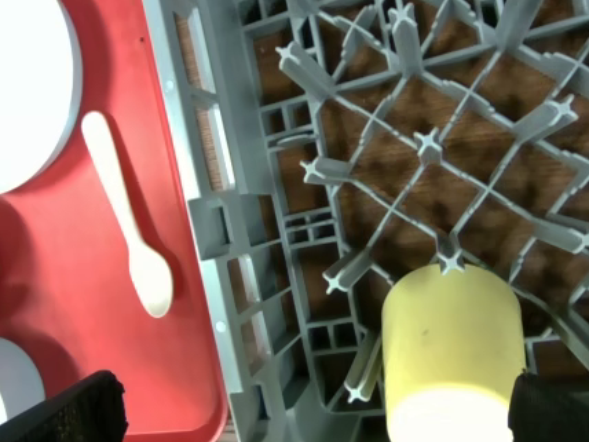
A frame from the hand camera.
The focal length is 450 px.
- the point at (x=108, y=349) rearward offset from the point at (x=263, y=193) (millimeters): 79
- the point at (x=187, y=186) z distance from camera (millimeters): 213
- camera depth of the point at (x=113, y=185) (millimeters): 332
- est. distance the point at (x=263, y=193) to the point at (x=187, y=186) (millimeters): 71
